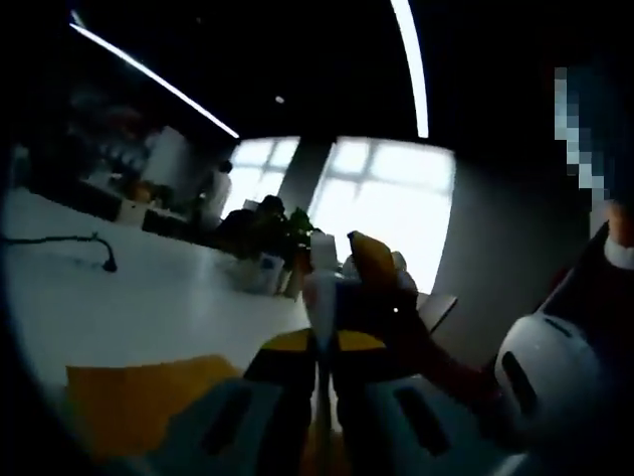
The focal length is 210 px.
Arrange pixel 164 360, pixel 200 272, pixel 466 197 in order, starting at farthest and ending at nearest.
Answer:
1. pixel 466 197
2. pixel 200 272
3. pixel 164 360

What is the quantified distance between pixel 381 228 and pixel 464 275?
48.29 inches

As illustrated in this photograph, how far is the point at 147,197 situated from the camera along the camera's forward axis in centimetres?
231.4

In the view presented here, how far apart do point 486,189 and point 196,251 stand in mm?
3088

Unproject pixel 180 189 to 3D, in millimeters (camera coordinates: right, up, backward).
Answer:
(-3499, 1223, -4472)

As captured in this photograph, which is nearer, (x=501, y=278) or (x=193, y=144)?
(x=501, y=278)

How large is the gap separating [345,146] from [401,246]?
1.864m

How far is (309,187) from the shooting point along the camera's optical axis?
327.3 cm

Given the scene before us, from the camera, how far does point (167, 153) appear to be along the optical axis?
403.1cm

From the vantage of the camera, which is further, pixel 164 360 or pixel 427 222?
pixel 427 222

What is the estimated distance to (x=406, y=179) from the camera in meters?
2.640

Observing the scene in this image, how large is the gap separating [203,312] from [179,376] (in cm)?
25.9

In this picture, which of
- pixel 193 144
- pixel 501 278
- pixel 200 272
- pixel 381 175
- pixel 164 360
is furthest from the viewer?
pixel 193 144

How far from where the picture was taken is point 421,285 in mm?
2242

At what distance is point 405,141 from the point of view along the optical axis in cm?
276.6

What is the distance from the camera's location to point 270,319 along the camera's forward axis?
518 mm

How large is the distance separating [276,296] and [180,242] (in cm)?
71.3

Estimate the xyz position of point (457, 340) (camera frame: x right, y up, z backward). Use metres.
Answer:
(1.577, -1.164, -1.784)

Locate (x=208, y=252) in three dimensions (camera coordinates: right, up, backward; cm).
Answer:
(-63.9, -8.2, -112.5)

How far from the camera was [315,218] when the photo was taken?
3.122 m

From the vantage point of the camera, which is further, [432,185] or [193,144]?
[193,144]

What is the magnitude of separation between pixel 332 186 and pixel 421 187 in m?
1.323

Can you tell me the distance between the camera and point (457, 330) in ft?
5.994
